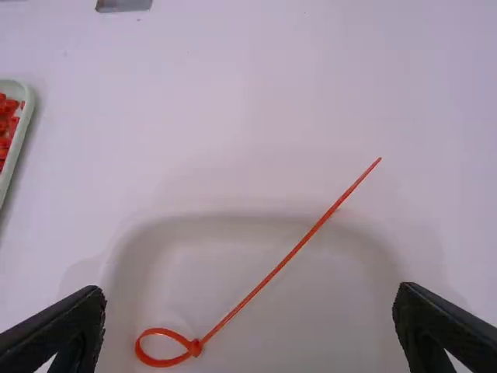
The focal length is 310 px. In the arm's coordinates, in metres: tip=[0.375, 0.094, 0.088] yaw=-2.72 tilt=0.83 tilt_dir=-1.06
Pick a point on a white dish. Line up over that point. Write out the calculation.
White dish: pixel (11, 136)
Going straight down, the gripper lands at: (270, 306)
Offset right in the image ~ -0.228 m
Offset up in the image ~ 0.145 m
Image right, in the arm's axes = (cos(yaw), sin(yaw)) = (cos(-2.72), sin(-2.72)) = (-0.912, -0.409)
Image up, in the arm's axes = (-sin(yaw), cos(yaw)) = (0.409, -0.912)
Move = offset right * image right + offset up * image up = -0.228 * (-0.912, -0.409) + 0.145 * (0.409, -0.912) = (0.267, -0.039) m
Target = tip + move = (0.375, 0.094) + (0.267, -0.039) = (0.642, 0.055) m
Length of the move = sqrt(0.267**2 + (-0.039)**2) = 0.270 m
Already lined up (within 0.02 m)? 0.270 >= 0.02, so no
